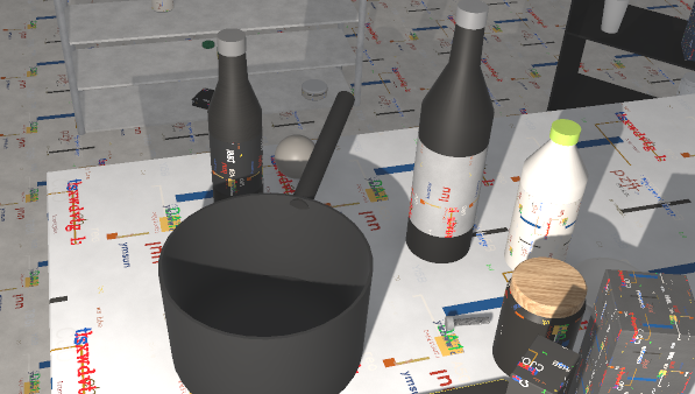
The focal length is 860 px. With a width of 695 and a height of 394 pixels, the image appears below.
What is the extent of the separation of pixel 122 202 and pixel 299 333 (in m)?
0.398

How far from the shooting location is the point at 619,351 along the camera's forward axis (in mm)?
664

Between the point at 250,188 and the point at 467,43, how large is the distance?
313 mm

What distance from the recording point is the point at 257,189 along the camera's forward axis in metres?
1.007

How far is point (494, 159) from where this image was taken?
1.146 metres

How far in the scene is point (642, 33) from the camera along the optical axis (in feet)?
8.700

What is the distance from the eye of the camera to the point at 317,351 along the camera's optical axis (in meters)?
0.760

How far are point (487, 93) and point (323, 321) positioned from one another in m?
0.289

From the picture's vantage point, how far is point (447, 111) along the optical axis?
864 millimetres

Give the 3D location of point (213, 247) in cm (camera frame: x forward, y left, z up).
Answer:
(89.6, 13.9, -5.3)

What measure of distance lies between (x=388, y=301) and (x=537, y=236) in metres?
0.176

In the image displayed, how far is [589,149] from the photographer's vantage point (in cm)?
117.4

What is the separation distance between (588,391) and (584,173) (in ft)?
0.859

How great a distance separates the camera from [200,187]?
3.514 feet

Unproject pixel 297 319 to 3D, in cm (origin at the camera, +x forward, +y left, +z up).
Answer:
(89.8, 5.2, -12.8)

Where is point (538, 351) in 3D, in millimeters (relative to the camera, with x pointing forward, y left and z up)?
(643, -143, -116)

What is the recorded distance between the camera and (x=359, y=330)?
0.804 m
